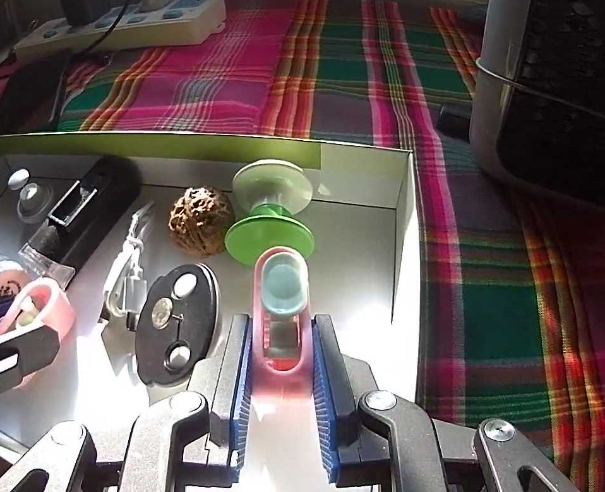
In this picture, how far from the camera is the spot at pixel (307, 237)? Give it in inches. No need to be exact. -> 5 in
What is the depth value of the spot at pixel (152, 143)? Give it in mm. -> 164 mm
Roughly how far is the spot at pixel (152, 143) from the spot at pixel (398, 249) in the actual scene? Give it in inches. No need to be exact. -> 5 in
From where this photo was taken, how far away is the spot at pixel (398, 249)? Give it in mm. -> 150 mm
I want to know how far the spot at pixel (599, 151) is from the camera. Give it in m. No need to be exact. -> 0.14 m
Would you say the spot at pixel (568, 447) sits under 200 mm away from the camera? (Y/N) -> Y
